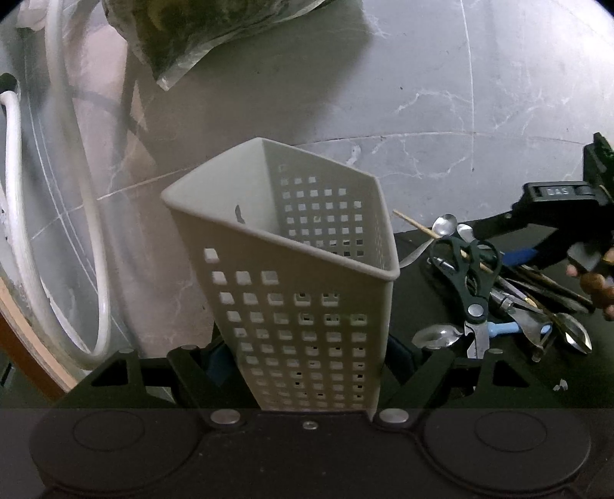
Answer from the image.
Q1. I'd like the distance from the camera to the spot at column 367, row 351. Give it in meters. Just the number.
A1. 0.106

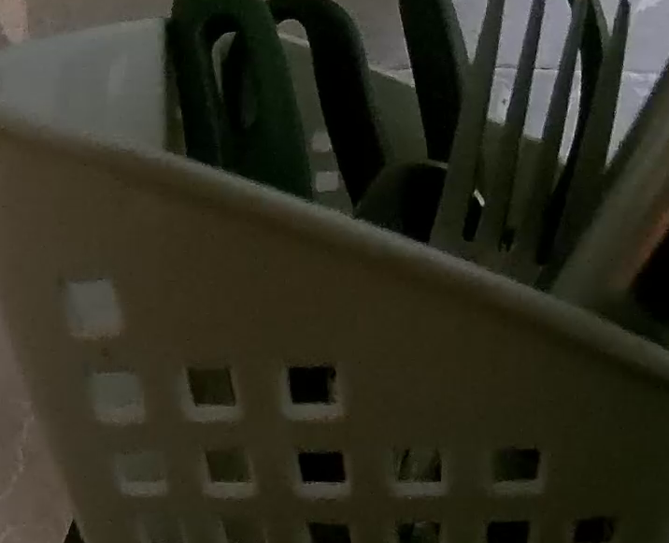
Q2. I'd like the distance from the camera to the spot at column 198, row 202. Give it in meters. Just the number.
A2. 0.055

